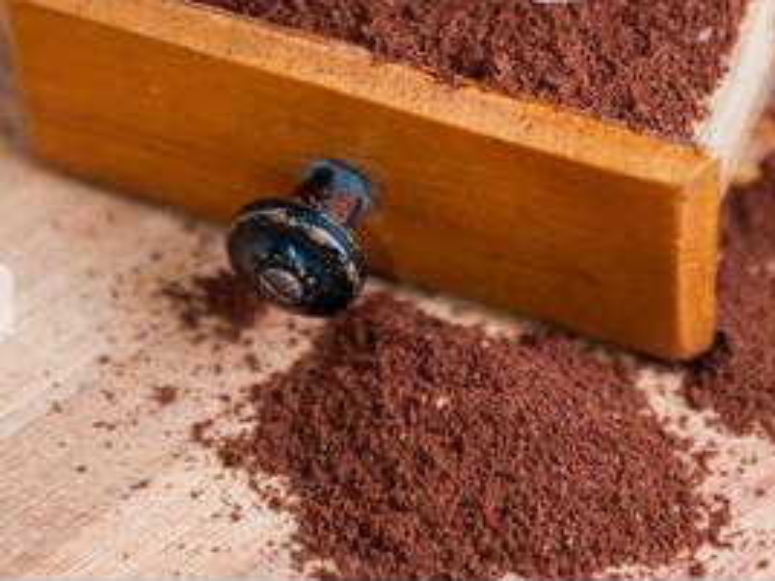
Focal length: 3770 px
- the black drawer knob @ 305,241 grip opening: 1.9 cm
- depth at the black drawer knob @ 305,241: 53.2 cm
